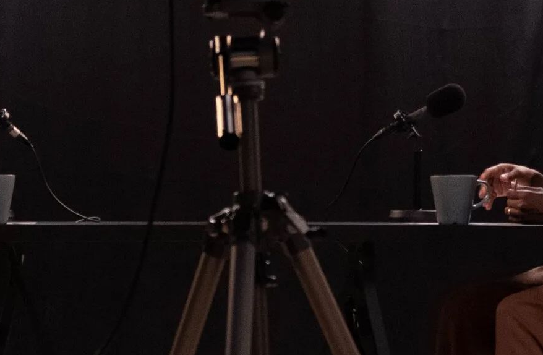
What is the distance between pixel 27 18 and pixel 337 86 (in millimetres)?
1143

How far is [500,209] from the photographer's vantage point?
4431mm

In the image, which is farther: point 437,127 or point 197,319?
point 437,127

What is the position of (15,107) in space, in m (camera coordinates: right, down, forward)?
(-0.92, -0.25, 4.39)

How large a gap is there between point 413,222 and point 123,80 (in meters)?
2.00

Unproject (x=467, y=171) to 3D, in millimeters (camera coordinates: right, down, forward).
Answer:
(693, -21, 4382)

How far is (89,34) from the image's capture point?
14.5 feet

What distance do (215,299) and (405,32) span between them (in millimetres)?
1172

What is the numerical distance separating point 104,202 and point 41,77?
506 millimetres

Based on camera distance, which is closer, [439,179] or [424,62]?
[439,179]

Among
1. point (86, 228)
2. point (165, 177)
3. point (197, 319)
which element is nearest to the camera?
point (197, 319)

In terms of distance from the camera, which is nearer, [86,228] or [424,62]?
[86,228]

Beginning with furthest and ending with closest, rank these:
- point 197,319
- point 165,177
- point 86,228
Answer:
point 165,177, point 86,228, point 197,319

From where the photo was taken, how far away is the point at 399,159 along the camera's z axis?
436cm

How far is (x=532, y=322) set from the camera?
255cm

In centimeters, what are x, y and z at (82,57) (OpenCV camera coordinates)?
(-68, -43, 441)

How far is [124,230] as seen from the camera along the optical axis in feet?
8.12

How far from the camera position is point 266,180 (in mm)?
4320

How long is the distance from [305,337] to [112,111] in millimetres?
1074

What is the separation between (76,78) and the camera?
14.4 ft

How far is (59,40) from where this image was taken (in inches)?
174

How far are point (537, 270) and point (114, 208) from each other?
1.83m

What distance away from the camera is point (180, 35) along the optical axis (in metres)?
4.37
